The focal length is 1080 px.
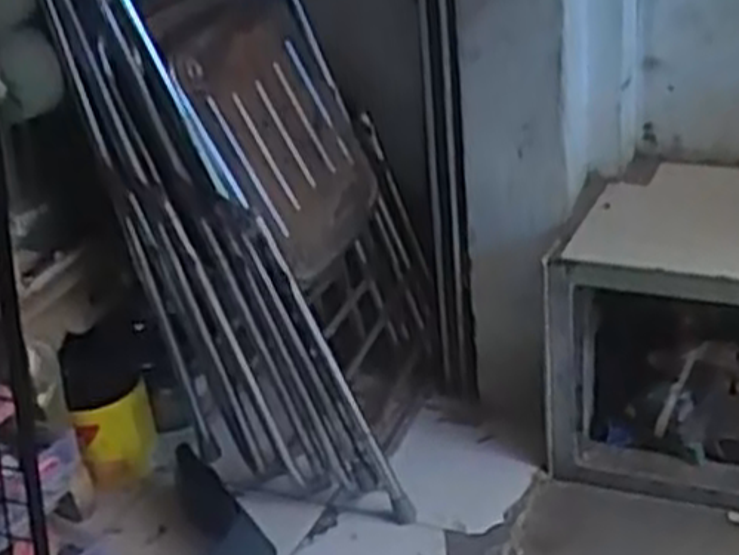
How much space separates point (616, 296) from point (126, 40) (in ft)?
2.432

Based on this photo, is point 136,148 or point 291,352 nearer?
point 136,148

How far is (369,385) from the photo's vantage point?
1.822m

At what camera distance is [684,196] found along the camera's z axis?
65.25 inches

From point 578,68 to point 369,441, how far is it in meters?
0.635

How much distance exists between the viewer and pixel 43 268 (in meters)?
1.542

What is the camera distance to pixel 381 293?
1.823 meters

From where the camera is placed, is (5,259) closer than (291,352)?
Yes

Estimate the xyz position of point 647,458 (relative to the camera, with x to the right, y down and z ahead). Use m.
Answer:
(0.442, 0.287, 1.656)

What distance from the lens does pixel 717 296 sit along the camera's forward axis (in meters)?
1.473

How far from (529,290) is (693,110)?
0.402 metres

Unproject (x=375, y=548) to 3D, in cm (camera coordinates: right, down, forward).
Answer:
(0.9, 39.3, 154.4)

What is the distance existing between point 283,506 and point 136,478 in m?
0.238

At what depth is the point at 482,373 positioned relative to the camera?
5.940ft

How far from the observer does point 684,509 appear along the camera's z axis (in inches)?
62.16

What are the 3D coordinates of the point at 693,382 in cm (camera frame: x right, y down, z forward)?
(49.6, 16.0, 159.3)

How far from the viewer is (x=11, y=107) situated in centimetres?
135.1

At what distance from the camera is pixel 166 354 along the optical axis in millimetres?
1742

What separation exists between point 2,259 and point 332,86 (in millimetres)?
572

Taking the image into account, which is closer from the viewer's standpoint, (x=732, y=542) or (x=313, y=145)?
(x=732, y=542)

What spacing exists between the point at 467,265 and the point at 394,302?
0.488 feet
